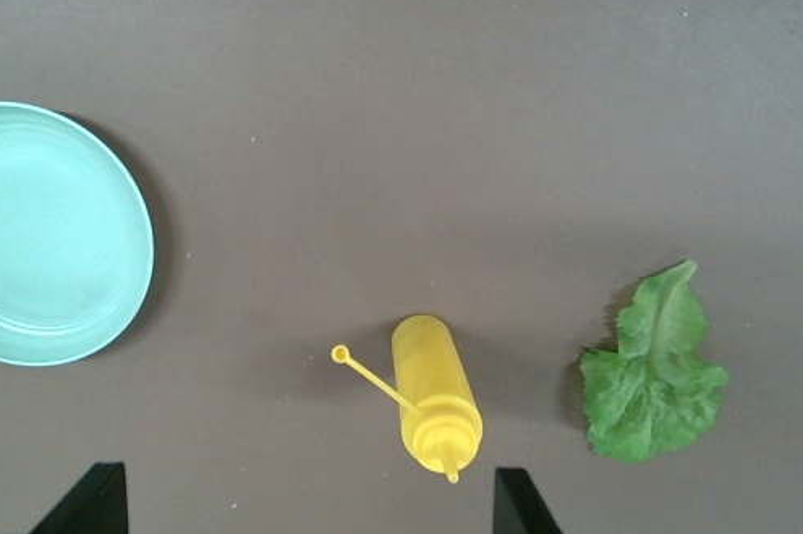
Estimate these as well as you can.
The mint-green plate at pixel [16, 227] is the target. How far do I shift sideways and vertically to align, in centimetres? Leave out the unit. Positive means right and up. [-24.5, 4.3]
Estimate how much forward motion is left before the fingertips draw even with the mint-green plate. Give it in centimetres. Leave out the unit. 32.0
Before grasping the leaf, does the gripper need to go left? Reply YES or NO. NO
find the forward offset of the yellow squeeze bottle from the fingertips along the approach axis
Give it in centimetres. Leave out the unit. 18.3
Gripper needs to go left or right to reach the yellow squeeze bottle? right
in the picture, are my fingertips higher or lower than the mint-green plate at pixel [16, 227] lower
